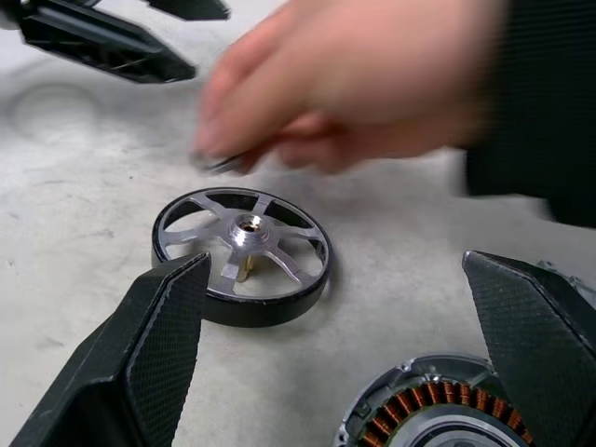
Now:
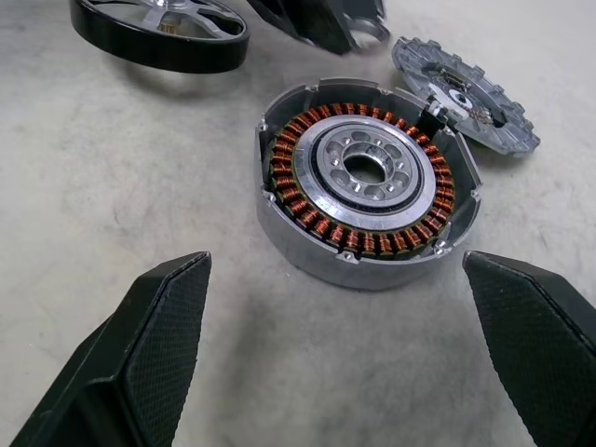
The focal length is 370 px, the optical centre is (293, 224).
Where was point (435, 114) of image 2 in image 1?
hidden
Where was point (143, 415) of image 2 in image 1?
on the gripper
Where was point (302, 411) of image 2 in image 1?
out of view
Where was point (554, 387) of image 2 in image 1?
on the gripper
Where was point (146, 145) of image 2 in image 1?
[206, 401]
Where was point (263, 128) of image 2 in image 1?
[342, 432]
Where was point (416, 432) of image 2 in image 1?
out of view
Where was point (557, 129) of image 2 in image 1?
out of view
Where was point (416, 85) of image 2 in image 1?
hidden
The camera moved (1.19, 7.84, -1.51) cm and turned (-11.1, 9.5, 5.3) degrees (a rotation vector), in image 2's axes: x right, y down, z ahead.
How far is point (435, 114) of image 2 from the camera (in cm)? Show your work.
Match in image 1: hidden, so can't triangulate
Estimated depth: about 16.0 cm
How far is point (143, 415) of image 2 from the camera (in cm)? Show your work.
Match in image 1: it moves with the camera, so can't triangulate
Estimated depth: about 6.1 cm
